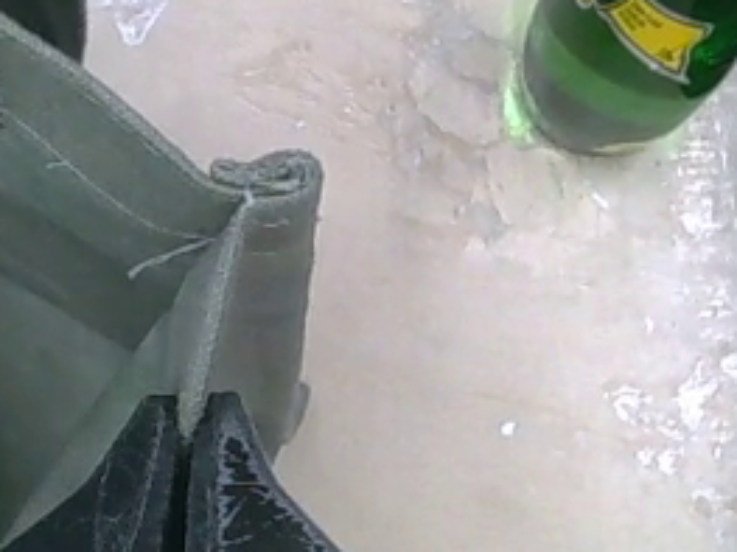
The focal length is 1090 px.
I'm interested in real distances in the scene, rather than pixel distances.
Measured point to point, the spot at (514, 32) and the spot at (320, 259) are 12.4cm apart.
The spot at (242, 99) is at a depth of 44.4cm.
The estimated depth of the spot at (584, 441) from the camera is 42.4cm.
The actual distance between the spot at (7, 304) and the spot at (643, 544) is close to 25.9cm.
